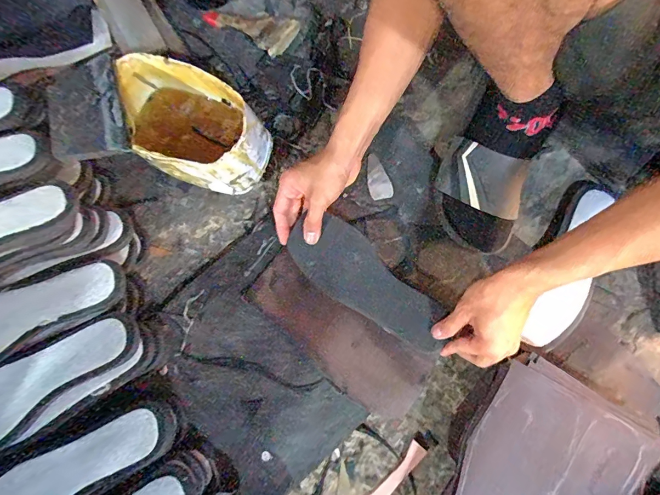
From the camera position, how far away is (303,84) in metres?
0.570

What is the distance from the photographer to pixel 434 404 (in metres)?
0.472

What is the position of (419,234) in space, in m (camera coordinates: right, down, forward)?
(0.123, -0.019, 0.505)

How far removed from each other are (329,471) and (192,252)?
0.347 meters

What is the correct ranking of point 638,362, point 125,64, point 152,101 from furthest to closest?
point 152,101
point 125,64
point 638,362

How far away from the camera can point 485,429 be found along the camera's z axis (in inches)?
15.69

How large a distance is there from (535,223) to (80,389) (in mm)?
611

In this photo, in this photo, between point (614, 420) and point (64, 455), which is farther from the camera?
point (64, 455)

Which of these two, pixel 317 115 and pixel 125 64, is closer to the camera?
pixel 125 64

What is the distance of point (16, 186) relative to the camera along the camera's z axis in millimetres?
512

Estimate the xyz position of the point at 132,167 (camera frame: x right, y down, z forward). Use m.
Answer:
(-0.286, -0.118, 0.575)

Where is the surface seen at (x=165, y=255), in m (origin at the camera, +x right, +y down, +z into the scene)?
(-0.240, 0.011, 0.580)

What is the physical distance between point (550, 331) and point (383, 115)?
0.338 meters

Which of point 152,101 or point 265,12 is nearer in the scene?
point 152,101

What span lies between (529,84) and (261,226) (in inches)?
14.98

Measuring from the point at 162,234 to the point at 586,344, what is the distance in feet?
1.962

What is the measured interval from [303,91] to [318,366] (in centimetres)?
39.8

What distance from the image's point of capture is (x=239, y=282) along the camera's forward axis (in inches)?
21.06

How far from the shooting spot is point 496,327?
370 millimetres

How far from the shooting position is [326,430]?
48.2 centimetres

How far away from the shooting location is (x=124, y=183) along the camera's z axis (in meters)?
0.578

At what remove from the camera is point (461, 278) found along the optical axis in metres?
0.483

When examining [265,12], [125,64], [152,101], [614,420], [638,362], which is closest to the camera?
[614,420]
